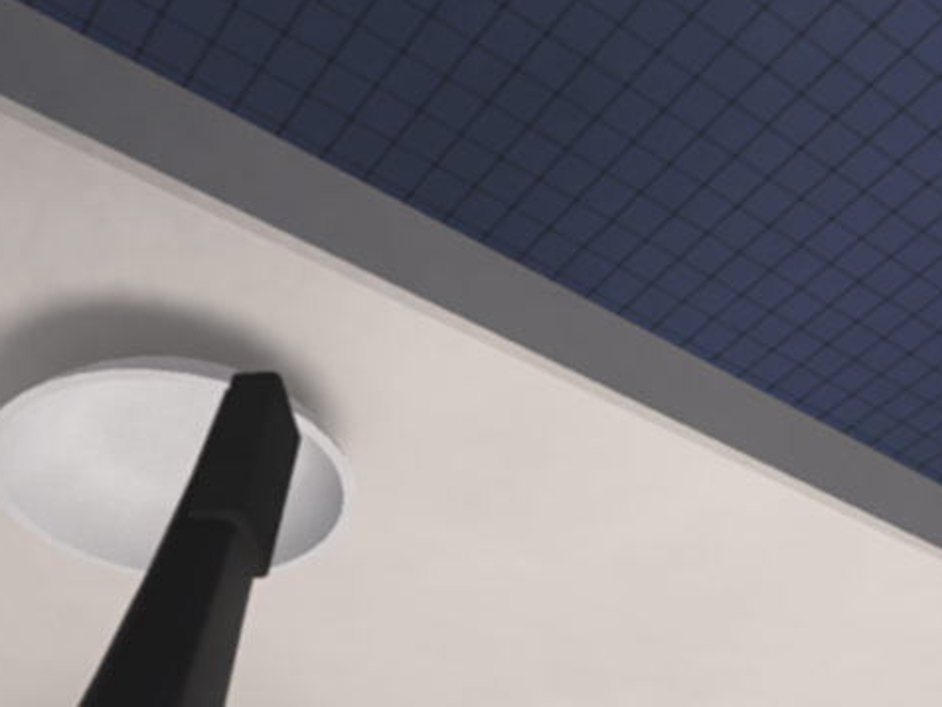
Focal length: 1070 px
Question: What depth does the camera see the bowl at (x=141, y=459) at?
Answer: 9.7 inches

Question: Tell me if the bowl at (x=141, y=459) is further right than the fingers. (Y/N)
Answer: N

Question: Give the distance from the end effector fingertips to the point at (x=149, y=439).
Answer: 6.3 inches

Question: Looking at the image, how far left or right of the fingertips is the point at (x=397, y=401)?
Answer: 2.3 inches to the left

